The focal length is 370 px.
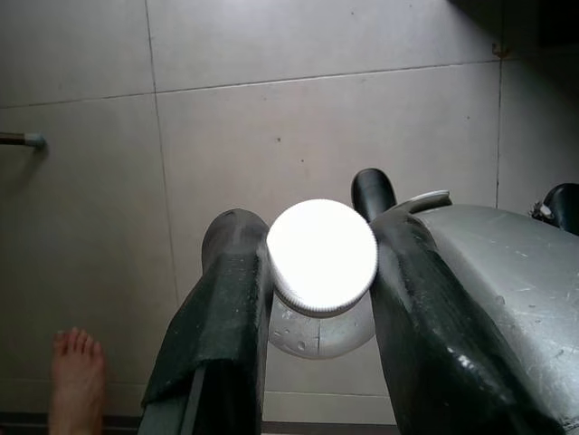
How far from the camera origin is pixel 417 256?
0.073m

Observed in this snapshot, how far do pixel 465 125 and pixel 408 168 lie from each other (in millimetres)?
114

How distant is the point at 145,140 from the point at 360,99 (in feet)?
1.313

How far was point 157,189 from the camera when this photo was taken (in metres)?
0.694

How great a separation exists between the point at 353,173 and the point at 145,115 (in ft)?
1.301

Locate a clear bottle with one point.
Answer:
(317, 332)

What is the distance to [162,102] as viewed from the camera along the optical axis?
0.668m

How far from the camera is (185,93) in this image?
25.93 inches

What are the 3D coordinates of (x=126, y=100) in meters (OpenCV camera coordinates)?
(-0.308, -0.219, 0.678)

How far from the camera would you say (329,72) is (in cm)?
62.0

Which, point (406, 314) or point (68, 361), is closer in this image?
point (406, 314)

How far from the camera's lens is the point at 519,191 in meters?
0.608

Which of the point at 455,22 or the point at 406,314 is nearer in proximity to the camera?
the point at 406,314

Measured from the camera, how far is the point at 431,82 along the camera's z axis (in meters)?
0.602

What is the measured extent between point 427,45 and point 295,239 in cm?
62.1

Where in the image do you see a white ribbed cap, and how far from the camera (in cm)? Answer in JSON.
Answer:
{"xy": [321, 256], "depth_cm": 8.7}

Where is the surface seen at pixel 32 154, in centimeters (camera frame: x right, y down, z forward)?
(-52.0, -12.7, 73.0)

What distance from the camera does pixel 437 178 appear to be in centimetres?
62.0
